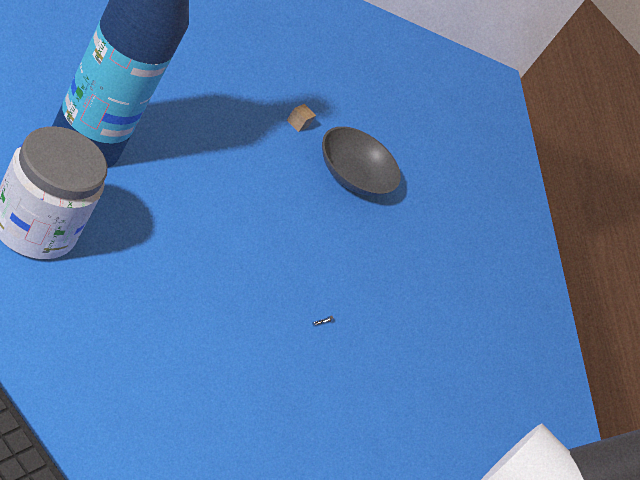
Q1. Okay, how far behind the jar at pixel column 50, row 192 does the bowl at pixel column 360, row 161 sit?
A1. 0.40m

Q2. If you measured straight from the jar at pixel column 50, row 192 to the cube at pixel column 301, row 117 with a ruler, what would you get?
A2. 0.44m

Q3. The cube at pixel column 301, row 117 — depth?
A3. 1.32m

